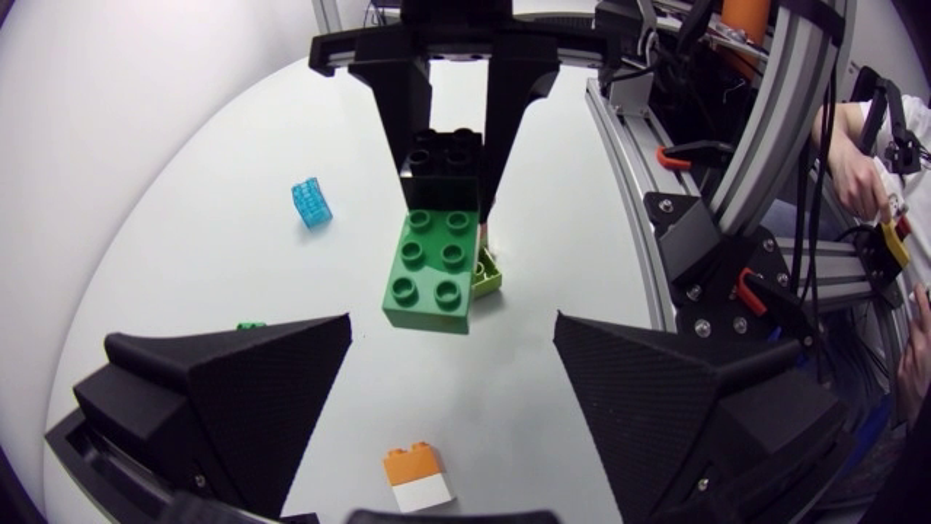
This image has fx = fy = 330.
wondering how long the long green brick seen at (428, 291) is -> 0.048 m
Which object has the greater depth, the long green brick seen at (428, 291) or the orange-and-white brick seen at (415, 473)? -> the orange-and-white brick
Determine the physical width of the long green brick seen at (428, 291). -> 0.030 m
